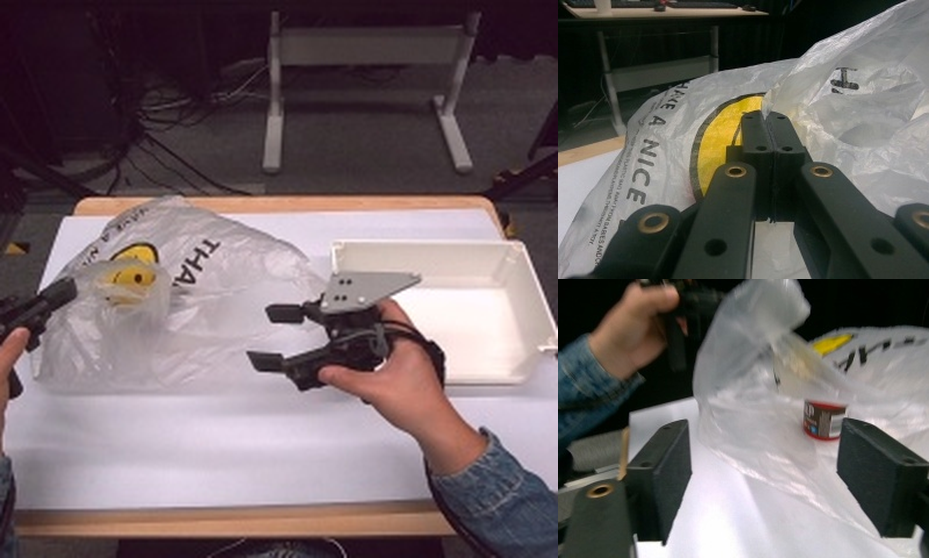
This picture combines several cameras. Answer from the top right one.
depth from camera for pixel (602, 128)
(in metres)
The depth is 1.684 meters.
How much is the distance from pixel (744, 105) to pixel (602, 128) in metres?
Estimated: 1.811 meters.
Would you say pixel (918, 100) or pixel (823, 51) is farther from the camera?
Pixel (918, 100), I'd say.
So is pixel (610, 83) further from the camera than 2 meters, would you say? Yes or no?
No.
In this picture, how far from the camera is pixel (744, 105) in metres?
The camera is 0.138 meters from pixel (744, 105).
